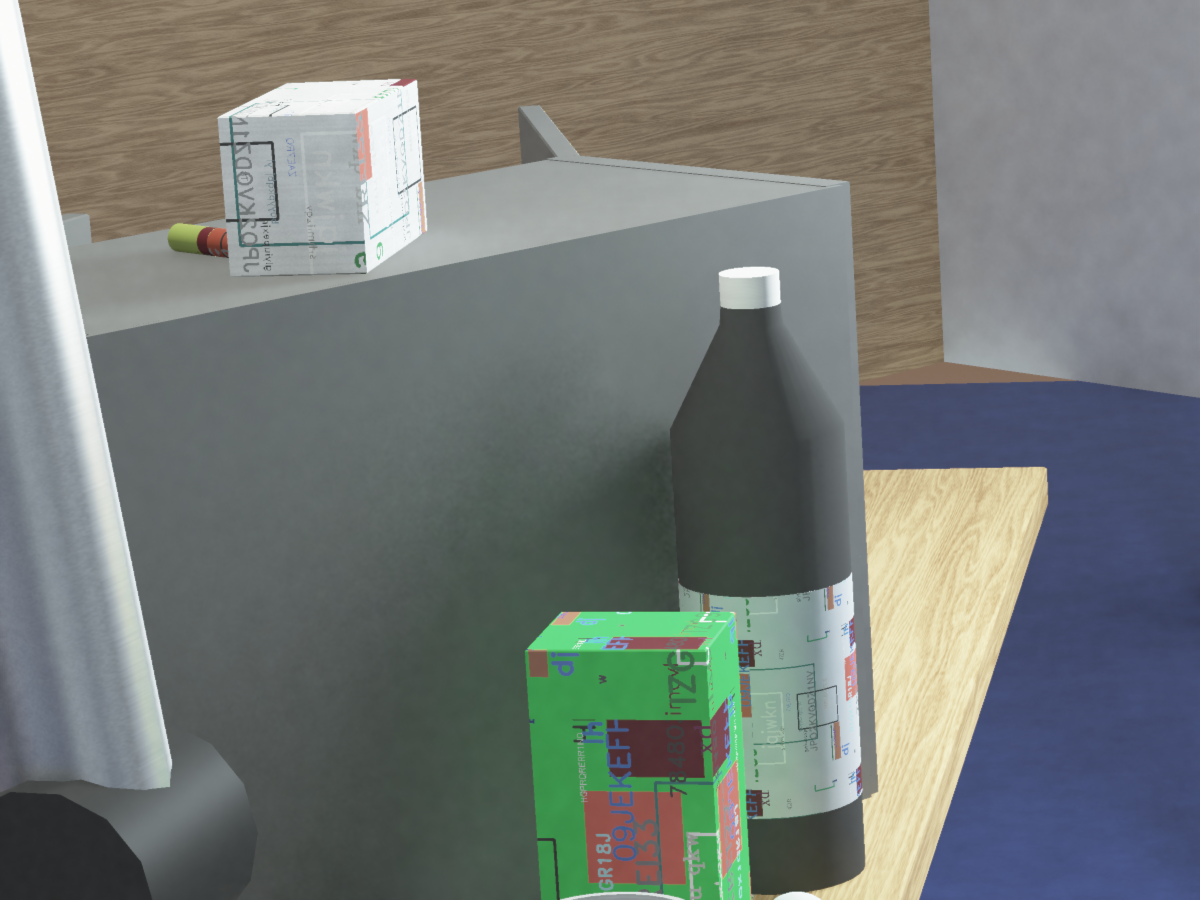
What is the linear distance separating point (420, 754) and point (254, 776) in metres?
0.10

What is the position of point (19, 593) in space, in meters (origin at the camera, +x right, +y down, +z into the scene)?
(-0.239, 0.059, 1.676)

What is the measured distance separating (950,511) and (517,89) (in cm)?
318.2

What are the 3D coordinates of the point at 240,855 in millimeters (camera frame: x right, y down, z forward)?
(-155, 174, 1754)

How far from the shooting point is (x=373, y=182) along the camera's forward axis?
6.456 ft

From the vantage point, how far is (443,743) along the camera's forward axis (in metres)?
2.00

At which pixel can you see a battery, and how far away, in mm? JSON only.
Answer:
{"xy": [198, 240], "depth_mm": 2032}

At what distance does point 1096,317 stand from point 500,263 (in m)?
4.46

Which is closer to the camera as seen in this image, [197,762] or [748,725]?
[197,762]

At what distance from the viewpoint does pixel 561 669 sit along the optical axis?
1871mm

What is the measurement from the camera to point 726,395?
79.48 inches

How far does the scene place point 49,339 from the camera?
1.67 metres

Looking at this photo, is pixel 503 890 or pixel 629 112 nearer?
pixel 503 890

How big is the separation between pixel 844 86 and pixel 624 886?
4.61 m

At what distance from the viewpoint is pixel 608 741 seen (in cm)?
187.3

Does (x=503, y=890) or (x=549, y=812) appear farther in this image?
(x=503, y=890)

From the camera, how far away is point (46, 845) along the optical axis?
167.8 cm

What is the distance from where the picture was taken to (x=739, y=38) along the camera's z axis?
6252 mm
